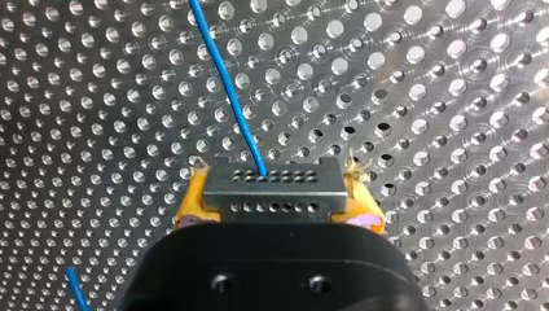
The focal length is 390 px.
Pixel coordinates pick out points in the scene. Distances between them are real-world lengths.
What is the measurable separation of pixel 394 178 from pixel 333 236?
0.552 ft

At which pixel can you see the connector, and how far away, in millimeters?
(272,185), 117 millimeters

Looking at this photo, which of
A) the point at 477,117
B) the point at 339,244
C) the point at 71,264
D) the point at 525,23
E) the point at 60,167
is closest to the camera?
the point at 339,244

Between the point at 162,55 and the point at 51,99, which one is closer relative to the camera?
the point at 162,55

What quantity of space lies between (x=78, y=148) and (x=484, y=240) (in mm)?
293

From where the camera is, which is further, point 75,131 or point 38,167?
point 38,167

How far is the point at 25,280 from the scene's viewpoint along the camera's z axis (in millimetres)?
397

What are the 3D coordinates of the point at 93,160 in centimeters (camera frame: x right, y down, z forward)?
(-13.8, 0.0, 30.0)

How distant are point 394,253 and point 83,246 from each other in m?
0.335

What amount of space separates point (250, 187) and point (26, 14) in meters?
0.237

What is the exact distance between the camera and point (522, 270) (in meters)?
0.243

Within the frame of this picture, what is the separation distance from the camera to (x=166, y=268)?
76 mm

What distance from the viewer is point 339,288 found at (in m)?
0.071

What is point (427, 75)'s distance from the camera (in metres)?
0.209

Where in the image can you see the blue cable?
(227, 78)

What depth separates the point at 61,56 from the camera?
0.266 metres

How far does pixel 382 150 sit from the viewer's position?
0.768 ft

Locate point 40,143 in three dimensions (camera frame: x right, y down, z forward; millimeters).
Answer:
(-183, -13, 307)

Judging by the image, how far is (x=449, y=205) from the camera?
9.36 inches
